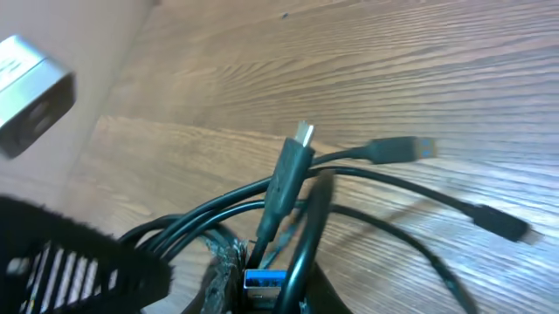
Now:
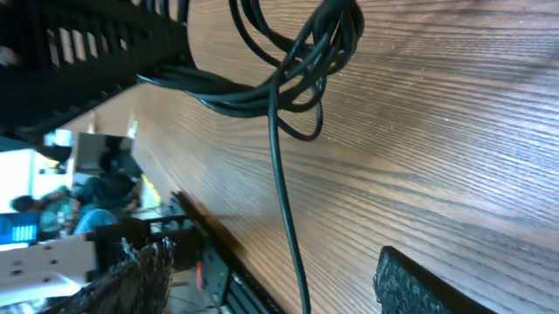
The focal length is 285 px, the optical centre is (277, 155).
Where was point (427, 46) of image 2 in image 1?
[351, 206]
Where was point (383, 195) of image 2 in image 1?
out of view
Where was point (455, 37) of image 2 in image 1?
[370, 203]
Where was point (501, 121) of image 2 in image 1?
[408, 277]
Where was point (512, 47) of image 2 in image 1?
[408, 219]
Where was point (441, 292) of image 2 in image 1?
on the gripper
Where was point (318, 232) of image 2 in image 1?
out of view
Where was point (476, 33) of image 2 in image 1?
[384, 204]
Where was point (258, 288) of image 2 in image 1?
out of view
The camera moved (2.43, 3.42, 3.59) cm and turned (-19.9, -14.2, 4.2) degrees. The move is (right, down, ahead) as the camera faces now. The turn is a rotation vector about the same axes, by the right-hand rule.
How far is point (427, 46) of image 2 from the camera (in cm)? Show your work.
In image 1: (351, 206)
Lens distortion: small
Without the rotation = (351, 206) rotated by (19.9, 14.2, -4.2) degrees = (434, 97)
Disparity in y = 97 - 46 = 51 px
Pixels from centre = 97 - 155 = -58 px
Depth = (focal length * move down - pixels from centre * move ahead) / disparity = (285 * 3.42 - (-58) * 3.59) / 51 = (974.7 - (-208.22)) / 51 = 1182.92 / 51 = 23.2 cm
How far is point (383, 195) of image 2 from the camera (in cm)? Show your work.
In image 1: out of view, so can't triangulate
Depth by eye ≈ 24.5 cm
